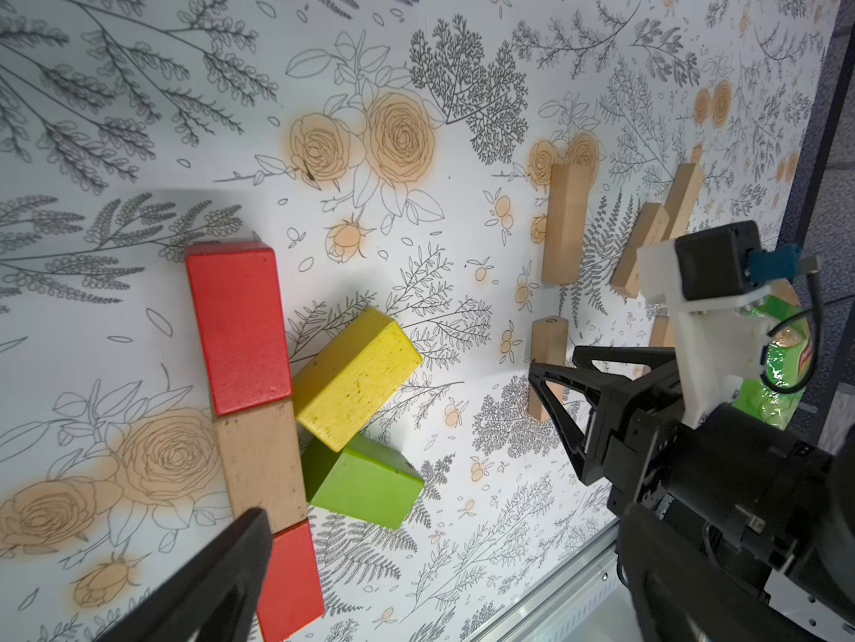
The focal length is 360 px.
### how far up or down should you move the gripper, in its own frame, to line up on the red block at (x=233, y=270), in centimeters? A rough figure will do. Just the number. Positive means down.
-4

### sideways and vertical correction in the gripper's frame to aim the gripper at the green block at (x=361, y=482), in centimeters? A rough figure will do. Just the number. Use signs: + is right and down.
-4, 6

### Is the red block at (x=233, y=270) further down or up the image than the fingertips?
up

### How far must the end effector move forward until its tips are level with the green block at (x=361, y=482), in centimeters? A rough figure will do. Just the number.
6

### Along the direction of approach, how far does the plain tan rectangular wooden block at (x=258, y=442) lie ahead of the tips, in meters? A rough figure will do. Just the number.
0.05

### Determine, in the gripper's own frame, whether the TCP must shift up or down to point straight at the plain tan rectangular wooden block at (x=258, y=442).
down

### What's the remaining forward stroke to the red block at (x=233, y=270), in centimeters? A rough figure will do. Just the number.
6

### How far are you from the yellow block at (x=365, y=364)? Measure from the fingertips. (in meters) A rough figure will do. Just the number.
0.08

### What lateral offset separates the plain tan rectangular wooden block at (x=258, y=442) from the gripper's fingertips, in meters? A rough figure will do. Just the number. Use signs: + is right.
-0.07

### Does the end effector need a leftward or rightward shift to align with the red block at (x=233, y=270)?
left

